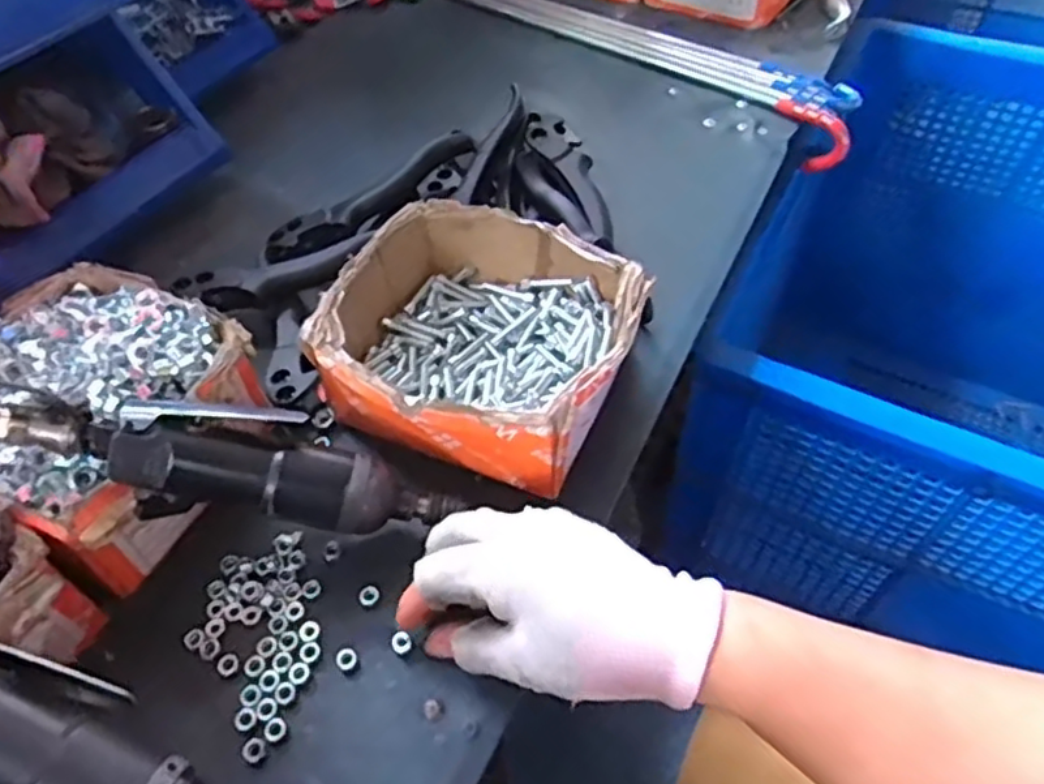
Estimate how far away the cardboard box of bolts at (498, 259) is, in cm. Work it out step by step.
Edges: (321, 296), (604, 402)
Real size: about 18.0 cm
Apparent size = sqrt((604 - 321)^2 + (402 - 296)^2) = 302 px
Focal length: about 770 px
Depth = focal length * real size / apparent size = 770 * 18.0 / 302 = 45.9 cm
